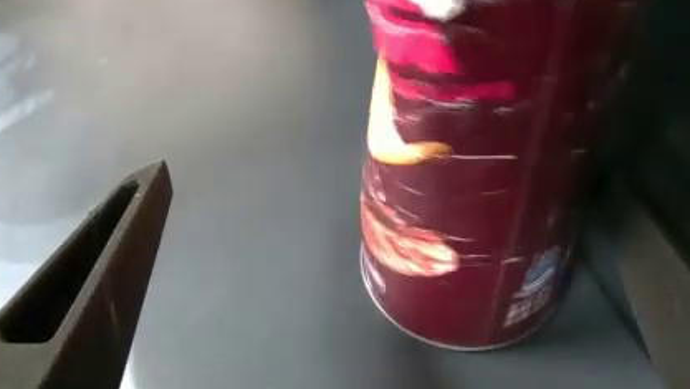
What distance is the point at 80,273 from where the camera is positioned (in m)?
0.088

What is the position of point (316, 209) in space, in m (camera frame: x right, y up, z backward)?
(-0.011, -0.005, -0.200)

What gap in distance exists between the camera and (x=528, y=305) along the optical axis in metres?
0.149

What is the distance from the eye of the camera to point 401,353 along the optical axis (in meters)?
0.168

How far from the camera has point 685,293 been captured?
0.087 meters

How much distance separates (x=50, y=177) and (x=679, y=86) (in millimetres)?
213

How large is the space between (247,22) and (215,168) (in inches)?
3.56

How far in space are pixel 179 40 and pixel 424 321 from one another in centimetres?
18.1

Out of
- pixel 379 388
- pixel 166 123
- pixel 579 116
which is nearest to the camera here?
pixel 579 116

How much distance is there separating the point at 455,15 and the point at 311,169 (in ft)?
0.430

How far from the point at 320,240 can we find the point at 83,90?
13.4 cm

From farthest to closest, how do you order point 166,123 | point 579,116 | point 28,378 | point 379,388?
point 166,123
point 379,388
point 579,116
point 28,378

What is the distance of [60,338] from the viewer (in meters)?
0.074

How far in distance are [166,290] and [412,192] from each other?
103 mm

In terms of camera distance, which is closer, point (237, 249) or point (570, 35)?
point (570, 35)

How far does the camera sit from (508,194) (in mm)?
112

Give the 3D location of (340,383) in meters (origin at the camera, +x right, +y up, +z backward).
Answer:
(-0.002, -0.056, -0.162)

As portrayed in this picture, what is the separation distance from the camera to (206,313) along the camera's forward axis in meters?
0.176

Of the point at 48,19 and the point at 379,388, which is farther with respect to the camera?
the point at 48,19

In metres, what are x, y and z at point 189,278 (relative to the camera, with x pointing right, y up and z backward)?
(-0.053, -0.029, -0.184)

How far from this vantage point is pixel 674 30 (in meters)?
0.131

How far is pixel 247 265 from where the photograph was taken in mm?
186

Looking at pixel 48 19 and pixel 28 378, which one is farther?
pixel 48 19
